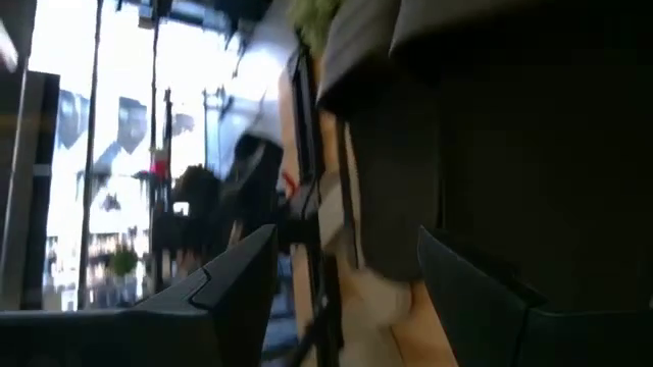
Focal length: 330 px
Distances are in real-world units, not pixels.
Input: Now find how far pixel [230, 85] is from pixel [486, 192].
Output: 12.5 ft
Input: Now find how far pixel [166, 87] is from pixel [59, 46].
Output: 3.1 ft
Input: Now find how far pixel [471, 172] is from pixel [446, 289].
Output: 0.4 ft
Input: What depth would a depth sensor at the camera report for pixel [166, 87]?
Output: 11.2 ft
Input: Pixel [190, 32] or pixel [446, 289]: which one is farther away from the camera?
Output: pixel [190, 32]
